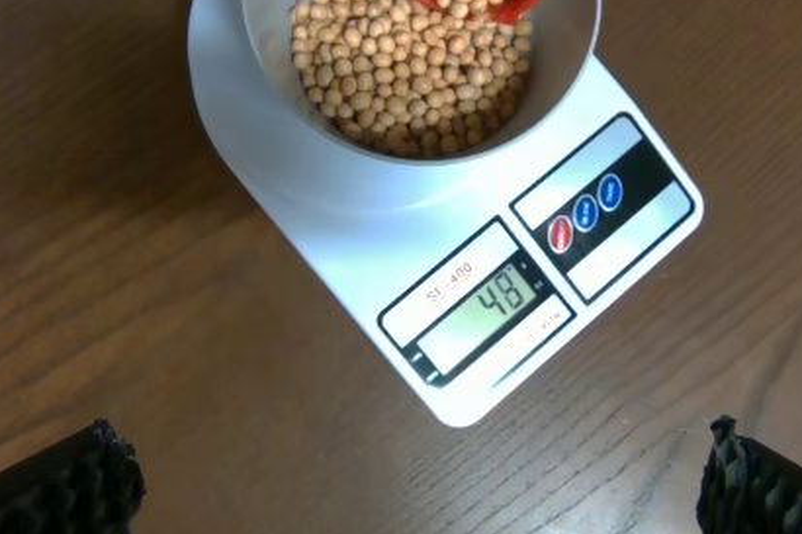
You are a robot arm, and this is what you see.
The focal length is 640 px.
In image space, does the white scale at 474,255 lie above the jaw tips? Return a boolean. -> true
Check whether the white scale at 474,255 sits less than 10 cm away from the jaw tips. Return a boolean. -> false
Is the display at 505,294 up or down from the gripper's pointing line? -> down
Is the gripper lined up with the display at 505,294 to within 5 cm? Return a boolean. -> false
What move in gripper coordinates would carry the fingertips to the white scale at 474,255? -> 2.0 cm to the right, 4.7 cm down, 16.6 cm forward
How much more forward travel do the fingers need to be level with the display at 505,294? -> 16.1 cm
